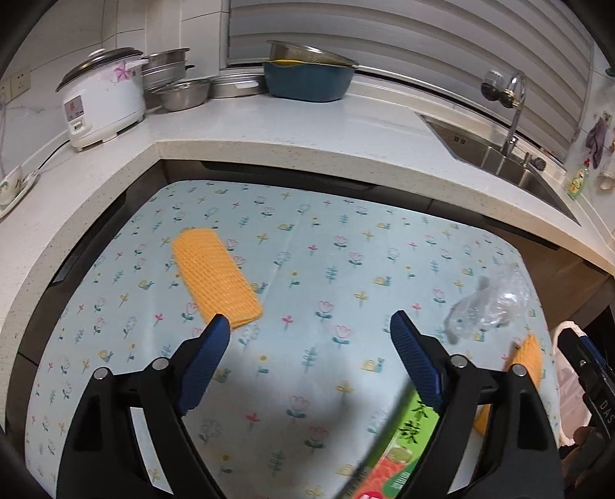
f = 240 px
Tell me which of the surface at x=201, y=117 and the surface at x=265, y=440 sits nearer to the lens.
The surface at x=265, y=440
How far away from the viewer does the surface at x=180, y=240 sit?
9.6 inches
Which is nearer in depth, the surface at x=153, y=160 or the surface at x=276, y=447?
The surface at x=276, y=447
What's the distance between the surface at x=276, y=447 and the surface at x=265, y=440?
0.4 inches
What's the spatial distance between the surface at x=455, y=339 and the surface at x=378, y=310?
3.7 inches
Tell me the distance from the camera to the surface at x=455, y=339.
8.0 inches
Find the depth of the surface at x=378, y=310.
8.9 inches
